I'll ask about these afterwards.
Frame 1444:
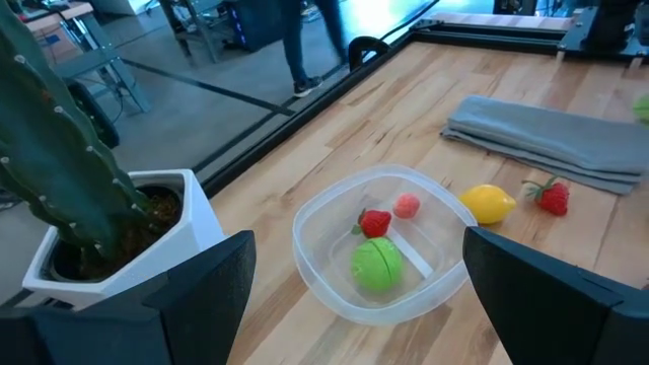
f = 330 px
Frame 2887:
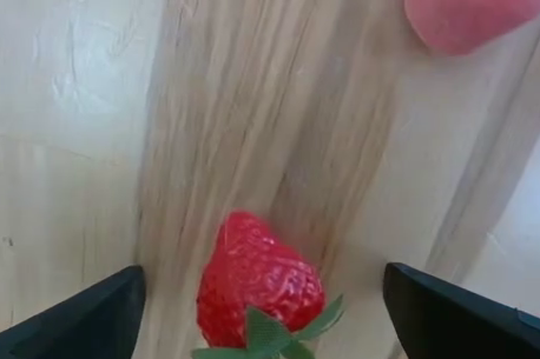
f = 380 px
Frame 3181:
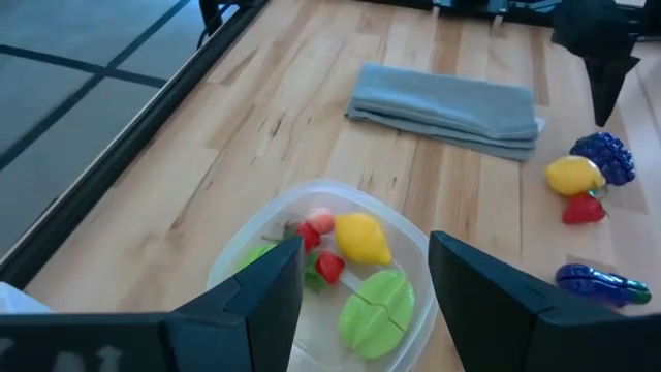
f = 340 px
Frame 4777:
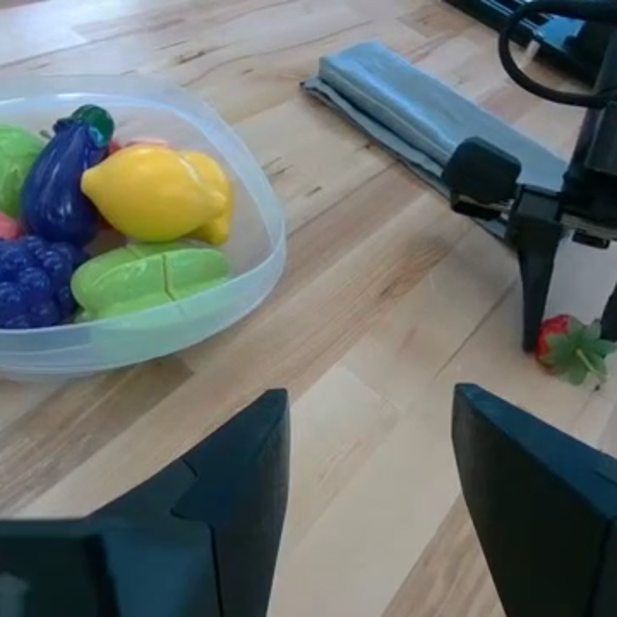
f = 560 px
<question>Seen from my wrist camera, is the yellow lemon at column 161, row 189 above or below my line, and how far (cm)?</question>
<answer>2.3 cm up</answer>
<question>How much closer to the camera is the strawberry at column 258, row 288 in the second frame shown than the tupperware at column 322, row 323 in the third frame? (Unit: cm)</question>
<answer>20.5 cm</answer>
